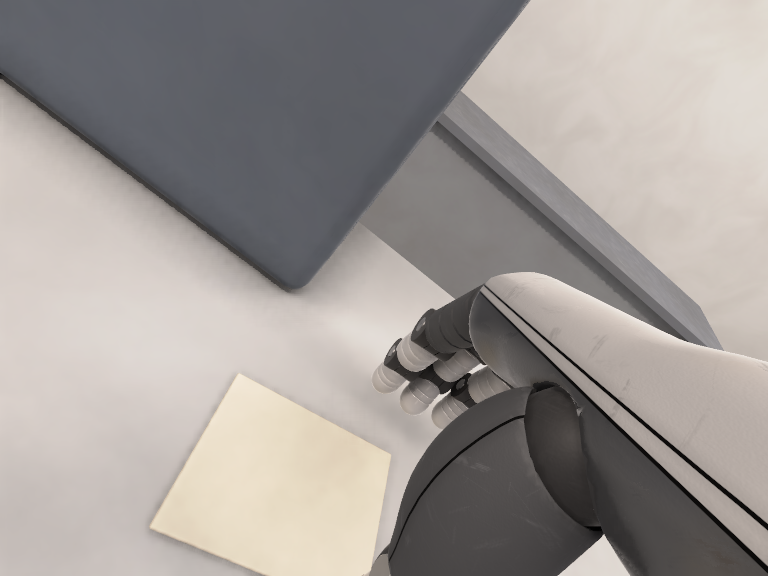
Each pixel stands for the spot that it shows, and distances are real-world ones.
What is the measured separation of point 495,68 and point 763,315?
2485 mm

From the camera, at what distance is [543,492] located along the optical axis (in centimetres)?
8.9

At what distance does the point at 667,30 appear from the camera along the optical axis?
7.002ft

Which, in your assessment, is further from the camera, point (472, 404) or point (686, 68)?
point (686, 68)

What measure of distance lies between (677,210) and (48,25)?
3147mm

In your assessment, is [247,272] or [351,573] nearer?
[351,573]

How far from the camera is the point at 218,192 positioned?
0.294 meters

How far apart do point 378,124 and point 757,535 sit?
0.225 m

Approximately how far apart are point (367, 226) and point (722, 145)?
2.113 metres

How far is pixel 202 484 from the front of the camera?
0.219 meters

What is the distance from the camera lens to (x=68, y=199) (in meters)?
0.274

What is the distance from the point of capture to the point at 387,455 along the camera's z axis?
296mm

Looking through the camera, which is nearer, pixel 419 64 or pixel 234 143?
pixel 419 64

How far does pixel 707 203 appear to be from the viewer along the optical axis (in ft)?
8.278

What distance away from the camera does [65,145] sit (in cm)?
29.8

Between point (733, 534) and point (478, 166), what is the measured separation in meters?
1.781

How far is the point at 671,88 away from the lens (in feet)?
7.423

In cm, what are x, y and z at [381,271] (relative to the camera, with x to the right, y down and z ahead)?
(-0.3, -1.7, 42.8)

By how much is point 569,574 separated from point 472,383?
21.3 cm

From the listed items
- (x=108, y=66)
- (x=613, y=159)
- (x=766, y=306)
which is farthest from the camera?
(x=766, y=306)

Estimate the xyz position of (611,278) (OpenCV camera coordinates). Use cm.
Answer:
(101.8, -4.3, 182.0)

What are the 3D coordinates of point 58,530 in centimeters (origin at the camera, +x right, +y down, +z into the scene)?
(-14.4, 10.7, 18.0)

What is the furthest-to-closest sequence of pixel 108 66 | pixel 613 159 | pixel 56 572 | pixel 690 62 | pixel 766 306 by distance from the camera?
pixel 766 306 → pixel 613 159 → pixel 690 62 → pixel 108 66 → pixel 56 572
